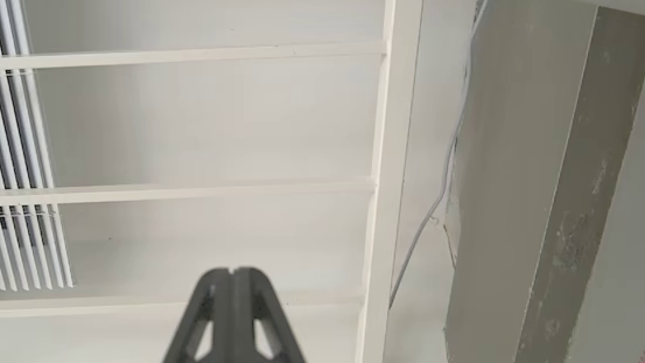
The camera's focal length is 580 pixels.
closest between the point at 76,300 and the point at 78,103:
point at 76,300
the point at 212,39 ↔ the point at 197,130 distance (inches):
7
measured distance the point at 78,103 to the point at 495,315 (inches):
32
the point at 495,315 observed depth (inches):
37
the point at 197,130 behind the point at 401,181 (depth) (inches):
7
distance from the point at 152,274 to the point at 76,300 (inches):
9
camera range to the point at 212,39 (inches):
40
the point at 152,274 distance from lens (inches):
43
